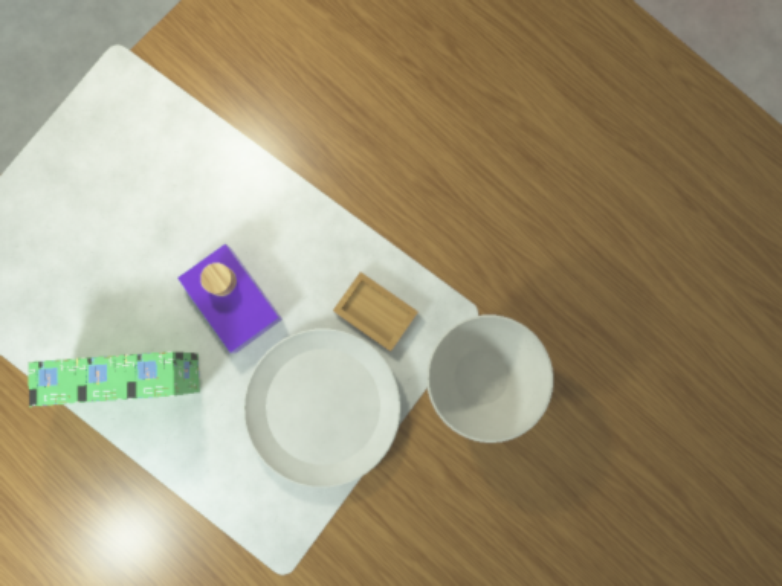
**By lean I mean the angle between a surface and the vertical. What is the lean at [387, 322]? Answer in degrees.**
90

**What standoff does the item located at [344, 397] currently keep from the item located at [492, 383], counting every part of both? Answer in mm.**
52

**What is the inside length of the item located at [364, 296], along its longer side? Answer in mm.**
77

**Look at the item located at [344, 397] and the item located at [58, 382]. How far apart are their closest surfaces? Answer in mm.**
63

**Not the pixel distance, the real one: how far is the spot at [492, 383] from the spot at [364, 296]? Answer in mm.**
204

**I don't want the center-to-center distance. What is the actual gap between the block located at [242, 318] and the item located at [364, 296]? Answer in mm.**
68

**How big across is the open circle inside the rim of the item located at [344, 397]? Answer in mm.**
197

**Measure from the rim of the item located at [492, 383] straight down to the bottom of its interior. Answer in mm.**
70

